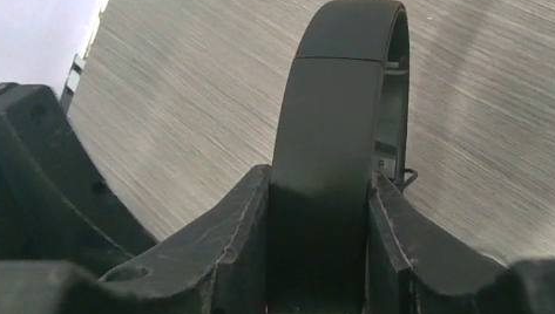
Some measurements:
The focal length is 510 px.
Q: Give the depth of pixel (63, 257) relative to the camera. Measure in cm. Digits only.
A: 18.4
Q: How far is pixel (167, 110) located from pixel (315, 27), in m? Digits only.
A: 0.369
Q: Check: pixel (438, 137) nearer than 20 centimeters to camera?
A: no
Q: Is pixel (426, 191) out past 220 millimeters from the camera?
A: yes
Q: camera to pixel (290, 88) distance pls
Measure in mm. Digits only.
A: 128
